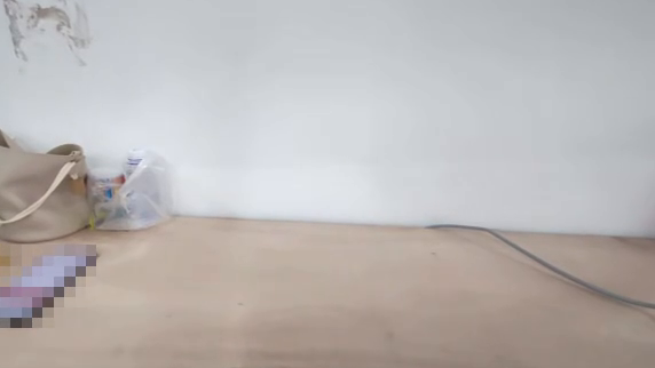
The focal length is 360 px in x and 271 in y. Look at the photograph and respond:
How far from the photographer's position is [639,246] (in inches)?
27.32

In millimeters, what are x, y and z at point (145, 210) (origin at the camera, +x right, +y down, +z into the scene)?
(-293, 60, 539)

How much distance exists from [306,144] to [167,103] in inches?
14.34

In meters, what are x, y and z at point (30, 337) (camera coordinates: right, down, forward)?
(-0.306, 0.215, 0.327)

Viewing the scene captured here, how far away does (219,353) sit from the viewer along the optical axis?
354 millimetres

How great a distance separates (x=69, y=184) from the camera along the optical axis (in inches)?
22.15

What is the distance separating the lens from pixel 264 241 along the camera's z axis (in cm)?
58.9

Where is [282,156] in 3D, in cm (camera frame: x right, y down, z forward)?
(-11.4, -8.8, 86.7)

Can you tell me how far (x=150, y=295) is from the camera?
416 millimetres

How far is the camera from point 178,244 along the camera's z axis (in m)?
0.54

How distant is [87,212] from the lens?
1.807 feet

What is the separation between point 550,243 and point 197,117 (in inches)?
29.10

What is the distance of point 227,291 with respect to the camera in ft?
1.46

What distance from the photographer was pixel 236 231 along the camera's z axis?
0.62m
